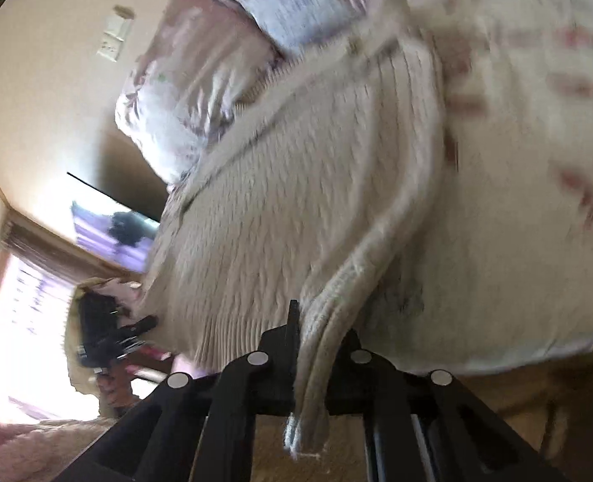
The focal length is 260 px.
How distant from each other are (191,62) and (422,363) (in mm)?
573

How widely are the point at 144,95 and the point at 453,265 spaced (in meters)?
0.653

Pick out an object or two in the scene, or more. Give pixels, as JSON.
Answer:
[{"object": "bedspread", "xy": [541, 221]}, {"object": "sweater", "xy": [309, 187]}]

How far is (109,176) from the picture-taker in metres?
0.850

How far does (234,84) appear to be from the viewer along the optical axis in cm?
42.4

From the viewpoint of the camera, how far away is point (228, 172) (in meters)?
0.357

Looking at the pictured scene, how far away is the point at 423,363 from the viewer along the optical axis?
0.299 feet

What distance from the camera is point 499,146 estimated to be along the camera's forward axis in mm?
93

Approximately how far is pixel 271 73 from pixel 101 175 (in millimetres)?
867

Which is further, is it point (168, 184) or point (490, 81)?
point (168, 184)

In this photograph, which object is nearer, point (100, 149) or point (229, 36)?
point (229, 36)

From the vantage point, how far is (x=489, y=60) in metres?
0.101

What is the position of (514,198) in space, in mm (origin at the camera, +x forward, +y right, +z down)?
(83, 96, -19)

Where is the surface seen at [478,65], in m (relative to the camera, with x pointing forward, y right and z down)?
(0.108, 0.117, -0.116)

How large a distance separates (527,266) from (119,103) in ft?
2.604

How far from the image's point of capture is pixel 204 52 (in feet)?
1.257

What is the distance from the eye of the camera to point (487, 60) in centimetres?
10.2

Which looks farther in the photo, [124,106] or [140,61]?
[124,106]
